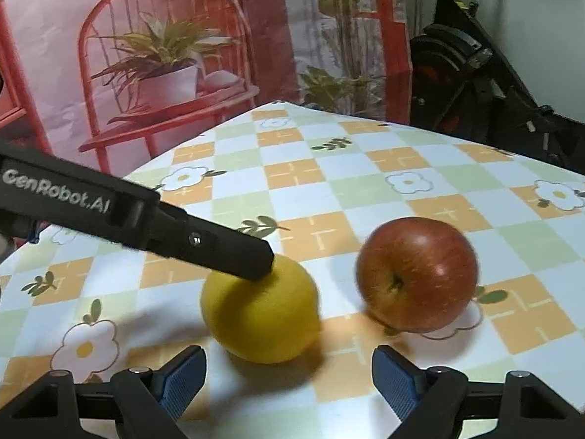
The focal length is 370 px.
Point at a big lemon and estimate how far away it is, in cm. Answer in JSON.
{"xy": [268, 320], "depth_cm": 15.6}
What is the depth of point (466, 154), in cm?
35.3
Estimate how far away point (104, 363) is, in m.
0.20
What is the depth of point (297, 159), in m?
0.38
